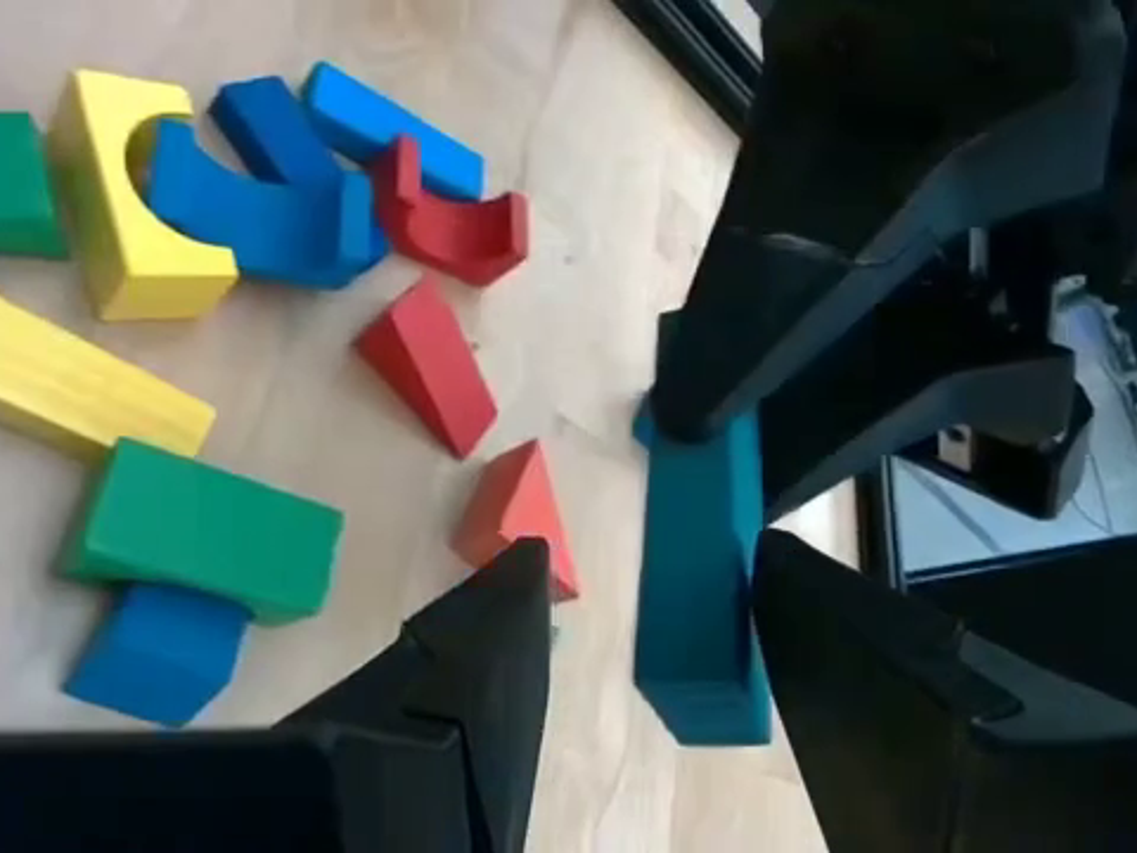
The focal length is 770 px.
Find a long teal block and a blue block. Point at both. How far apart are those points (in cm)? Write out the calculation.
Long teal block: pixel (702, 678), depth ~ 9.8 cm
Blue block: pixel (159, 655), depth ~ 17.9 cm
Difference in the image plane ~ 11.6 cm
Depth difference = 17.9 - 9.8 = 8.1 cm
Straight-line distance = sqrt(difference in the image plane**2 + depth difference**2) = sqrt(11.6**2 + 8.1**2) = 14.1 cm
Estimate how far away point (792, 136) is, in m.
0.136
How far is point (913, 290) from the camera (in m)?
0.171
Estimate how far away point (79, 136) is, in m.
0.203
